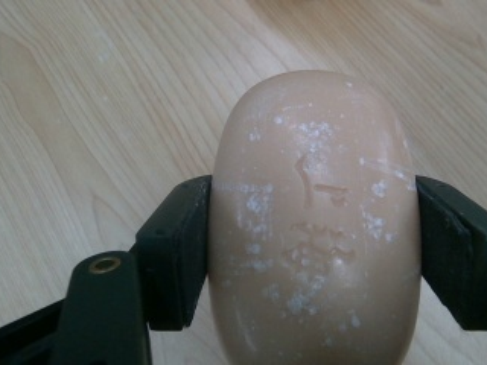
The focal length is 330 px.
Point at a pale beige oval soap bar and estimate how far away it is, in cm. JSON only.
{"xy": [314, 254], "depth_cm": 6.8}
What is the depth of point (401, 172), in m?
0.076
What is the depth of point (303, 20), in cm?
19.4
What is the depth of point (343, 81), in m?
0.082
